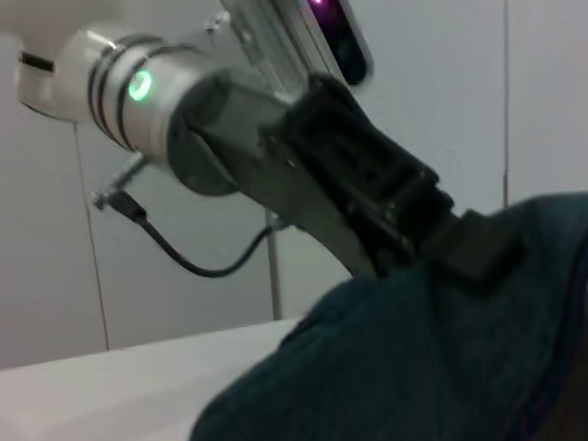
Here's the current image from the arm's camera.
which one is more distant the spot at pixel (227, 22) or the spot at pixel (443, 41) spot at pixel (443, 41)
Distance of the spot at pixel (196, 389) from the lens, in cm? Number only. 59.4
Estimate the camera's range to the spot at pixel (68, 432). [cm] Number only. 53.5
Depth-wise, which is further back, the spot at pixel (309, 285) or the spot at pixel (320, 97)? spot at pixel (309, 285)
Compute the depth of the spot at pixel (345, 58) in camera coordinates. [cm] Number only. 35.7
